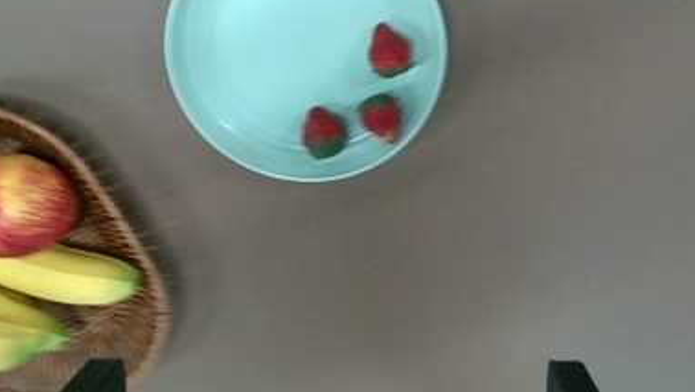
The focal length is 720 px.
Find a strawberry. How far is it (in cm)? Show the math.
Position in the image: (326, 133)
Edges: (307, 118), (339, 150)
Size in the image = √((339 − 307)² + (150 − 118)²) = 45 px
Physical size ≈ 3.4 cm
Distance = focal length × physical size / size in the image = 720 × 3.4 / 45 = 54.4 cm
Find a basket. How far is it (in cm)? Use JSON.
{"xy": [140, 300], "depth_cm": 57.2}
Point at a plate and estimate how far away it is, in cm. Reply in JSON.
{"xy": [258, 23], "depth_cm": 51.4}
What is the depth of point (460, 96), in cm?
54.3
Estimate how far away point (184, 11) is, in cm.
49.7
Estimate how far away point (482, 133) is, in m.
0.554
